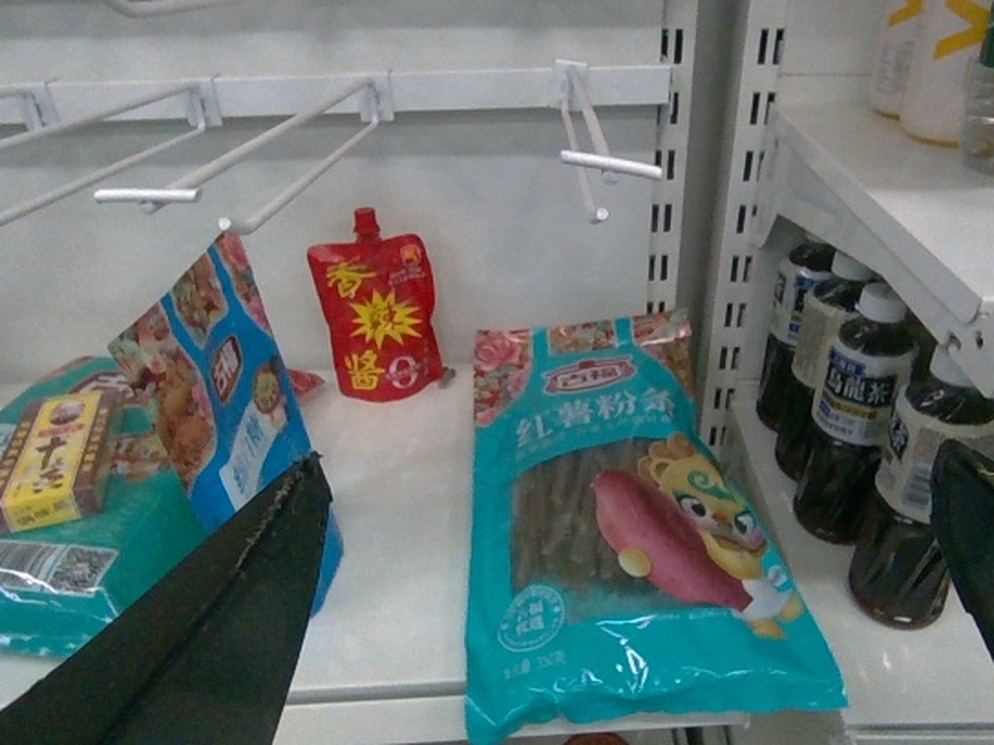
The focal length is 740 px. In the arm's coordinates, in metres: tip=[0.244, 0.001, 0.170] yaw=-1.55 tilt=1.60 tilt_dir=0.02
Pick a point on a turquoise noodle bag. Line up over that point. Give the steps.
Turquoise noodle bag: pixel (634, 526)
Where the gripper would land: below the picture
Offset right in the picture ≈ 0.036 m
Offset up in the picture ≈ 0.259 m
Picture right, in the arm's axes = (cos(yaw), sin(yaw)) = (cos(-1.55), sin(-1.55)) = (0.021, -1.000)
Picture up, in the arm's axes = (-sin(yaw), cos(yaw)) = (1.000, 0.021)
Move = offset right · picture right + offset up · picture up = 0.036 · (0.021, -1.000) + 0.259 · (1.000, 0.021) = (0.260, -0.031) m
Goal = tip + move = (0.244, 0.001) + (0.260, -0.031) = (0.504, -0.030) m
Distance to move = √(0.260² + (-0.031)²) = 0.262 m
Lined up before moving (within 0.02 m)? 0.262 ≥ 0.02, so no
